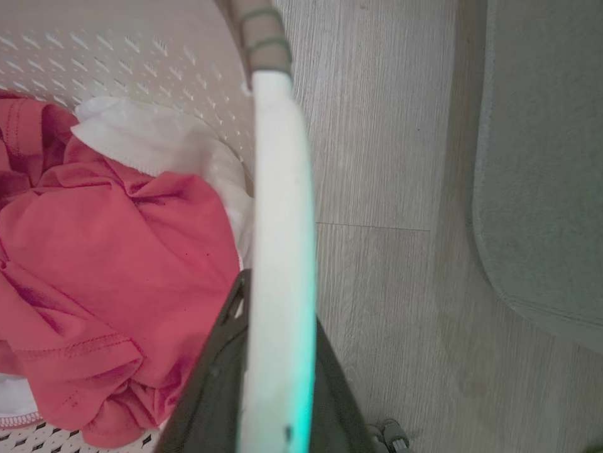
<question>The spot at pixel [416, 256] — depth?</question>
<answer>378mm.</answer>
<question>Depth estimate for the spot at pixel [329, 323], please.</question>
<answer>372mm.</answer>
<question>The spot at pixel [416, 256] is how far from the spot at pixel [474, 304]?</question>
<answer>88mm.</answer>
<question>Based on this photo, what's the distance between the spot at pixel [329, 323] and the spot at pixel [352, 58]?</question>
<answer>327mm.</answer>
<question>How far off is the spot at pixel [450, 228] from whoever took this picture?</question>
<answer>381mm.</answer>
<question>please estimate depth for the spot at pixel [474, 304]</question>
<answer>384mm.</answer>
